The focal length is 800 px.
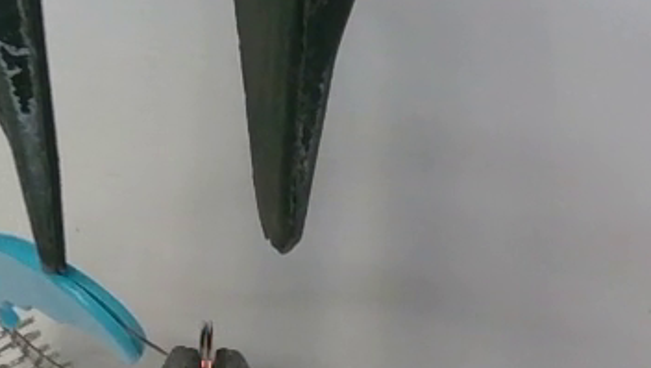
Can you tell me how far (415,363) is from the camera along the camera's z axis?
1.187 feet

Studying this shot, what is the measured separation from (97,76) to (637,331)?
291mm

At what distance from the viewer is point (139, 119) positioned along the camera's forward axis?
35.1 cm

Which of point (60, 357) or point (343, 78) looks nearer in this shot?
point (60, 357)

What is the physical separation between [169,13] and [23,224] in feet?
0.403

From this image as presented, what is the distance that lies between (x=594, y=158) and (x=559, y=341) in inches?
4.06

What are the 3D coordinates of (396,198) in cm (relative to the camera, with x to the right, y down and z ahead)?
(3.2, 0.8, 38.7)

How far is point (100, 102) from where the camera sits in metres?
0.347

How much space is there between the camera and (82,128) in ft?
1.113

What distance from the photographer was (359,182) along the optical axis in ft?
1.256

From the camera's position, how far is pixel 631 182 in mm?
445

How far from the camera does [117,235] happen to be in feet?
1.080

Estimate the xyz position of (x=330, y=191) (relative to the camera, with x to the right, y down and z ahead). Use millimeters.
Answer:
(1, 4, 375)

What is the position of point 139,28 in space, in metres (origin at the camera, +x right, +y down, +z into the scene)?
(-0.086, -0.071, 0.366)

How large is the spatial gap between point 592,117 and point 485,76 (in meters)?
0.065

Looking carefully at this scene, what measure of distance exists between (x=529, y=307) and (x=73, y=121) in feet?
0.760

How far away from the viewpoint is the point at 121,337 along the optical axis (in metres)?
0.161

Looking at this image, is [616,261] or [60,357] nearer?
[60,357]

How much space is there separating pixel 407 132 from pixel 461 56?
5.7cm

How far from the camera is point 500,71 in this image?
0.437 m
